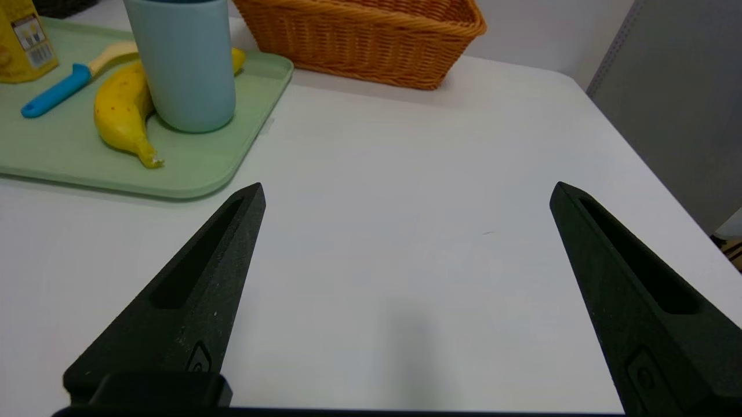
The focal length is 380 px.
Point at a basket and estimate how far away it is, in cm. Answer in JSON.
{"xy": [392, 42], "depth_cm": 41.5}
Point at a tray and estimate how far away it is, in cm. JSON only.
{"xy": [55, 149], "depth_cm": 28.5}
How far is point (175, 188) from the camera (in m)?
0.26
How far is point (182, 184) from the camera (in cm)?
27.5
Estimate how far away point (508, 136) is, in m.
0.41
